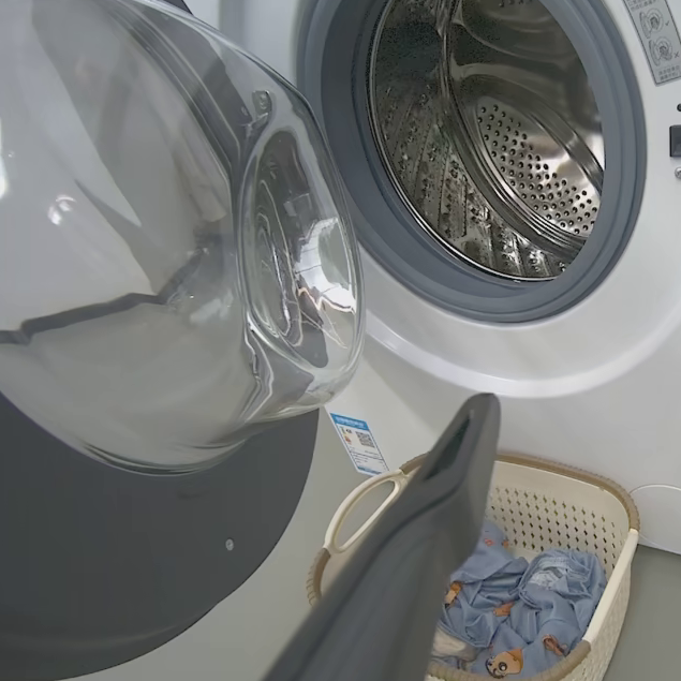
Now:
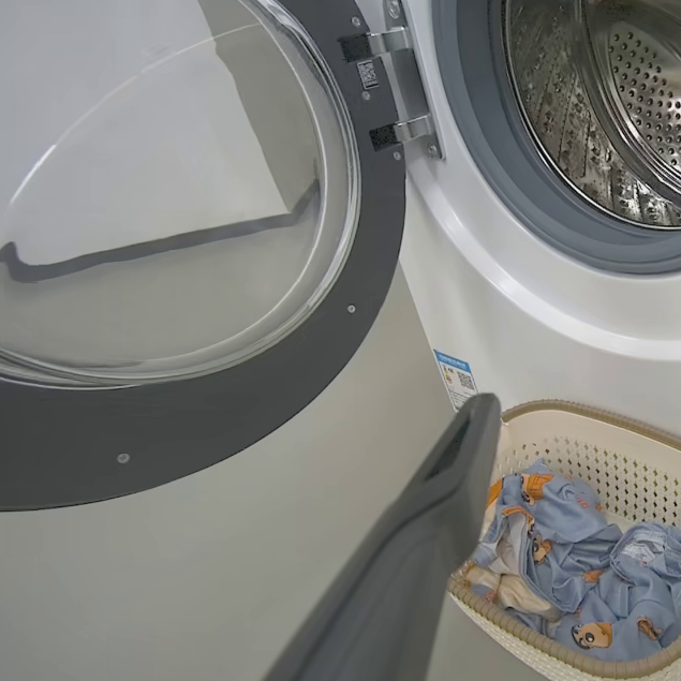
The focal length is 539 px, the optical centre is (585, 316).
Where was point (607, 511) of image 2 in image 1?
[514, 546]
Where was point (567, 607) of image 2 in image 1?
[481, 643]
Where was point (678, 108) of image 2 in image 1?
[546, 169]
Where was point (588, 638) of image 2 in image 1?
[501, 667]
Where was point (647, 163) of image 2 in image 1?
[524, 219]
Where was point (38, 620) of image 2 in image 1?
out of view
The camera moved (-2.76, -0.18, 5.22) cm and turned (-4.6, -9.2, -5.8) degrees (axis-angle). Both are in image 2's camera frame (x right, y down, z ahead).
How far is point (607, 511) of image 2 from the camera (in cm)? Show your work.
Match in image 1: (514, 546)
Lens distortion: small
Without the rotation = (514, 546) rotated by (4.6, 9.2, 5.8) degrees = (582, 491)
Shift in x = 582 - 607 = -25 px
Pixels from centre = 582 - 585 = -3 px
Depth = (focal length * move right - pixels from centre * move ahead) / shift = (539 * (-2.76) - (-3) * 5.22) / (-25) = (-1487.64 - (-15.66)) / (-25) = -1471.98 / (-25) = 58.9 cm
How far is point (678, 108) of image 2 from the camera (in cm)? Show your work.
Match in image 1: (546, 169)
Lens distortion: small
Without the rotation = (546, 169) rotated by (4.6, 9.2, 5.8) degrees = (651, 122)
Shift in x = 651 - 678 = -27 px
Pixels from centre = 651 - 585 = 66 px
Depth = (focal length * move right - pixels from centre * move ahead) / shift = (539 * (-2.76) - 66 * 5.22) / (-27) = (-1487.64 - 344.52) / (-27) = -1832.16 / (-27) = 67.9 cm
